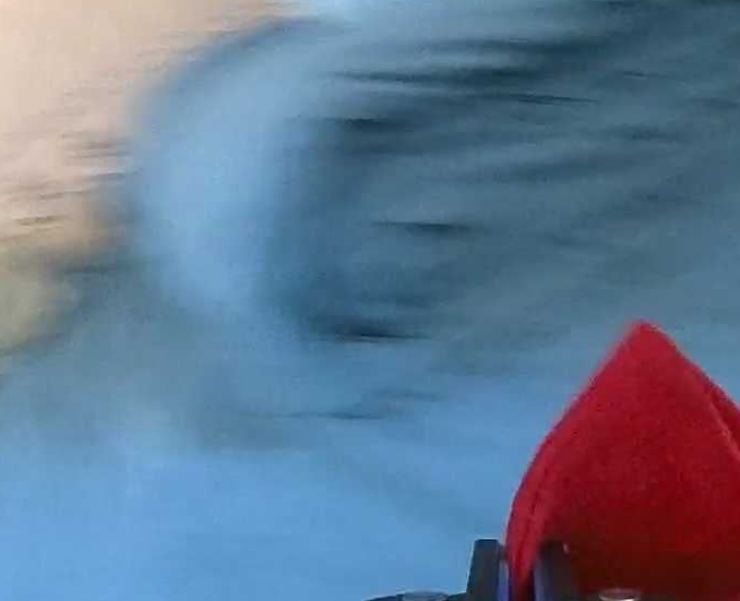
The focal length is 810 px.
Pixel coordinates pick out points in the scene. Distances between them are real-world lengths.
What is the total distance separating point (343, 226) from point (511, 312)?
0.101m

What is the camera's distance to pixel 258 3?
1.495m

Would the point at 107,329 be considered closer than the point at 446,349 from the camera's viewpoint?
No

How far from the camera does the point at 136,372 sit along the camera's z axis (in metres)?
0.654

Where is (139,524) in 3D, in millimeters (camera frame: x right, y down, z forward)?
(-135, 123, 438)

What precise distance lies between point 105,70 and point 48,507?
1.093m

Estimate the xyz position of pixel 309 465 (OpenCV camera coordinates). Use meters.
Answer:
(-0.031, 0.081, 0.401)

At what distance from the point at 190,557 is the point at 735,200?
0.372m

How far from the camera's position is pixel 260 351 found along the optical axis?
1.377ft

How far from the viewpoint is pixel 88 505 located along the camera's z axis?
1.622 feet

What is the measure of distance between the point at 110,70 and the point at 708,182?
1233mm

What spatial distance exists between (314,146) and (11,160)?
1183 mm

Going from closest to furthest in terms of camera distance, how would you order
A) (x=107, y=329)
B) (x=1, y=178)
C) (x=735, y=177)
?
(x=735, y=177) < (x=107, y=329) < (x=1, y=178)

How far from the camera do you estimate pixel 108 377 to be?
682 mm

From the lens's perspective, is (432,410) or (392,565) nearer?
(392,565)

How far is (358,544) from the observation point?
33.5 centimetres

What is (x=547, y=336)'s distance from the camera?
1.346 feet

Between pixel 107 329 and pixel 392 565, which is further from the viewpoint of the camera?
pixel 107 329

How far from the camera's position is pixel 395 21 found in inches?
16.51

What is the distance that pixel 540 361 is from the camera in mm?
394

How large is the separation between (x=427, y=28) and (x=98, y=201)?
114.7 centimetres

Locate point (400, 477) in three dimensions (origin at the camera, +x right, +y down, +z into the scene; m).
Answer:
(0.013, 0.080, 0.362)

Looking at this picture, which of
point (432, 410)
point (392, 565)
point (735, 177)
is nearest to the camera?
point (392, 565)
